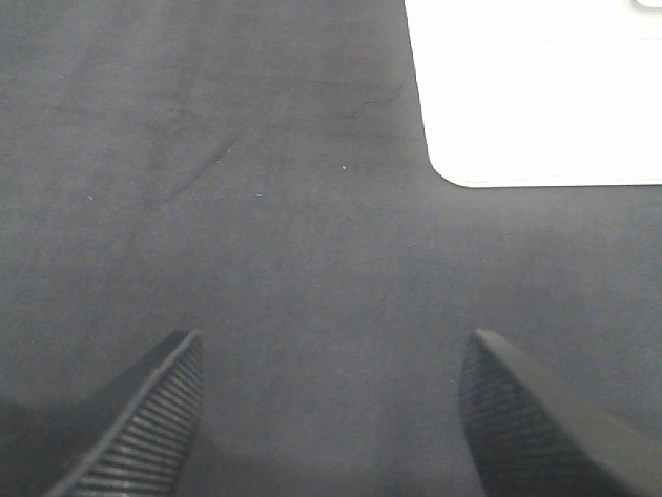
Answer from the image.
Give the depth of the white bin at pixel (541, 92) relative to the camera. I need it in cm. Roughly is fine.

45 cm

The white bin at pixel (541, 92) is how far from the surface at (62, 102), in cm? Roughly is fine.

41 cm

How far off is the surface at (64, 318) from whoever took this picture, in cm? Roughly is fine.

35 cm

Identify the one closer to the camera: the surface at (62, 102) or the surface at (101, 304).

The surface at (101, 304)

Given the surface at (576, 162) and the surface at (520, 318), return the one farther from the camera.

The surface at (576, 162)

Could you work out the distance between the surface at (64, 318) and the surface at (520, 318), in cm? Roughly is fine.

30 cm

